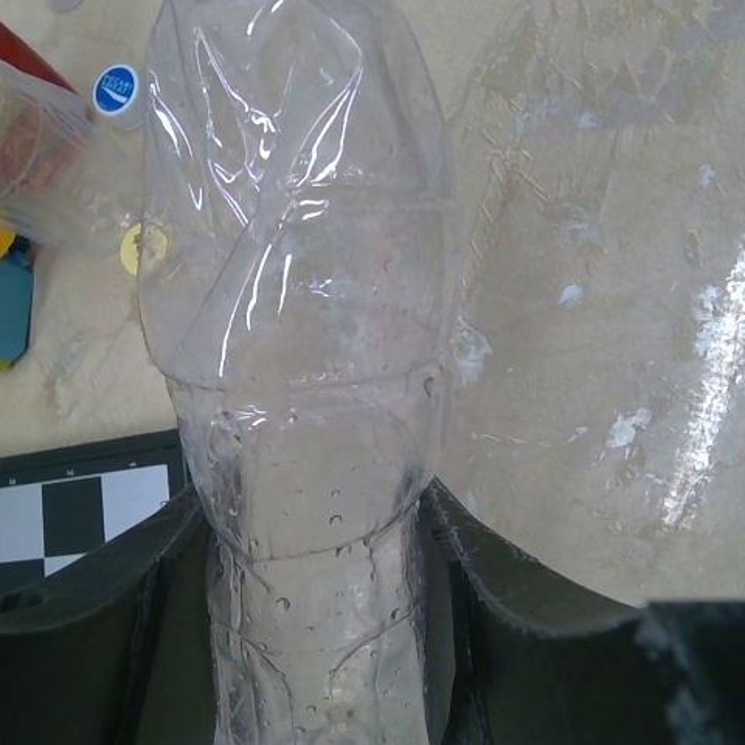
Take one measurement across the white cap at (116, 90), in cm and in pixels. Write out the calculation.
True size ~ 3.3 cm
Edges: (111, 65), (124, 129)
Apparent size = sqrt((124 - 111)**2 + (129 - 65)**2) = 65 px
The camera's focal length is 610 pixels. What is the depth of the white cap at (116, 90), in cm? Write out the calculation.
Depth = focal length * true size / apparent size = 610 * 3.3 / 65 = 31.0 cm
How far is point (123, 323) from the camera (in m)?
0.315
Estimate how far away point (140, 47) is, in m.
0.333
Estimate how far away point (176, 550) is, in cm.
9.2
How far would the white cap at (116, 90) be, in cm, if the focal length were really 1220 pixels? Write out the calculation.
Depth = focal length * true size / apparent size = 1220 * 3.3 / 65 = 61.9 cm
